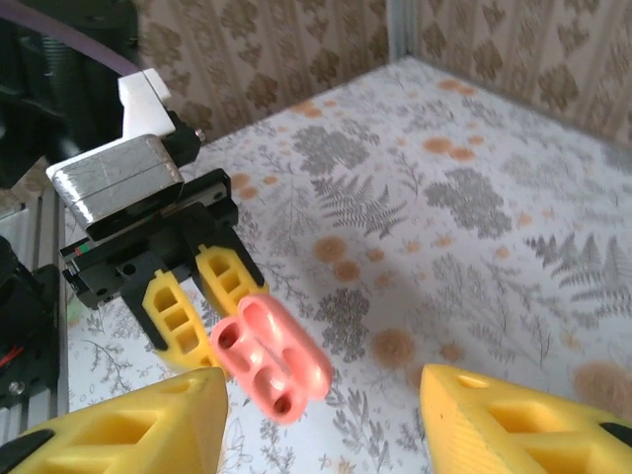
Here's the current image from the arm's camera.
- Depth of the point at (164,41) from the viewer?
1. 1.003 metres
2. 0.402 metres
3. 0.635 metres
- 3.
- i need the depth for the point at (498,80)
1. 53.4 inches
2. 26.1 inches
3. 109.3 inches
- 2.
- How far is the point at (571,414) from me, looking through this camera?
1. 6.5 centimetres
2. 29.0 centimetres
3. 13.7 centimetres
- 1.
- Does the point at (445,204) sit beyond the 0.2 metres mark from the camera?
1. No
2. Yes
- 2.
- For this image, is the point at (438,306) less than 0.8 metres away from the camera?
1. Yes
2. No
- 1.
